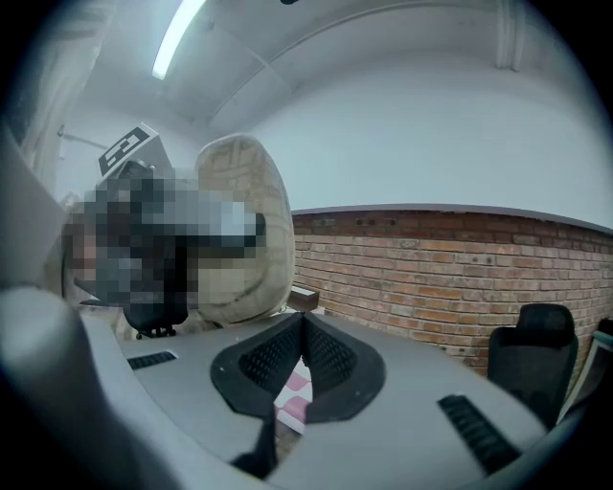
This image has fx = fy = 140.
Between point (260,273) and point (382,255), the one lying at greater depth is point (382,255).
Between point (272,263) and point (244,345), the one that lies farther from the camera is point (272,263).
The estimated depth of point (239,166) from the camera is 0.12 meters.
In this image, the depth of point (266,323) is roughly 0.07 meters.
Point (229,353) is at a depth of 0.04 meters.
